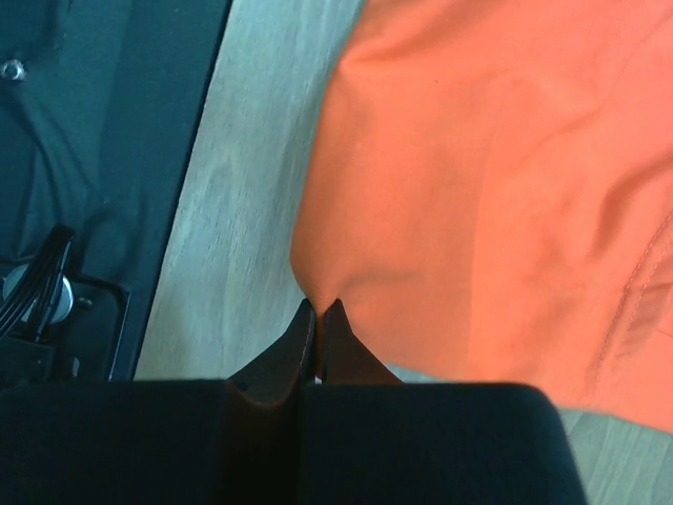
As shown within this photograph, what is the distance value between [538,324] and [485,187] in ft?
0.255

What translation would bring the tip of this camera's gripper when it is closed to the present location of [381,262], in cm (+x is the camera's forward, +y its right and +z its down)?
(4.1, 2.5, -1.6)

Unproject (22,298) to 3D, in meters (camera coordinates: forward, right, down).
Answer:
(0.197, -0.151, 0.020)

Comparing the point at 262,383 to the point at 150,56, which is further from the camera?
the point at 150,56

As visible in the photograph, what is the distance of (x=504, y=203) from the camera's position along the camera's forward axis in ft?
0.641

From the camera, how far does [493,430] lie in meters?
0.031

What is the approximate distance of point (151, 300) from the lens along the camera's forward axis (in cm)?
20.2

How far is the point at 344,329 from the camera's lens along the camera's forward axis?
114 mm

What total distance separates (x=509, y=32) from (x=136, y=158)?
17.5cm

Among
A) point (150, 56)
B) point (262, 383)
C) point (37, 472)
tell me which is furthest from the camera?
point (150, 56)

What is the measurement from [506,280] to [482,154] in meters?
0.063

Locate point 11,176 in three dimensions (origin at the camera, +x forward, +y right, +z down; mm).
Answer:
(181, -145, -35)

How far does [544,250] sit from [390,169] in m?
0.088

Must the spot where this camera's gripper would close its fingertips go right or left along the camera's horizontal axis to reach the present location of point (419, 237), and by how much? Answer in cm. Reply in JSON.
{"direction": "right", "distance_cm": 4.2}

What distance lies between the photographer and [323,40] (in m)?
0.184

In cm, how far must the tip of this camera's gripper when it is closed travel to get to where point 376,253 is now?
5.0

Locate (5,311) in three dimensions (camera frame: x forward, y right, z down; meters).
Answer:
(0.197, -0.159, 0.027)

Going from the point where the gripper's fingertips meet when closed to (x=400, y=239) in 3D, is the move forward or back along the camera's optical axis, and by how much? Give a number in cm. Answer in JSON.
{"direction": "forward", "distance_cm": 4.2}

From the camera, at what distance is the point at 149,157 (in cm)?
18.7

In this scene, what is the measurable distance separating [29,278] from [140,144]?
8.4 cm

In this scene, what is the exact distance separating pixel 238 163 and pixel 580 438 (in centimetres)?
24.6

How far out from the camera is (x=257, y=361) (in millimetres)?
92

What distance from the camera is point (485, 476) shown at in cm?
3.0

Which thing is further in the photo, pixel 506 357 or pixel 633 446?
pixel 633 446

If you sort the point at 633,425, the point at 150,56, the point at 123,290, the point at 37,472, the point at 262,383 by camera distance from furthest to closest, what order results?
the point at 633,425 → the point at 123,290 → the point at 150,56 → the point at 262,383 → the point at 37,472

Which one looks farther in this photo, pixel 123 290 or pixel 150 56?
pixel 123 290

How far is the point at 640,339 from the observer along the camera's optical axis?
0.220 metres
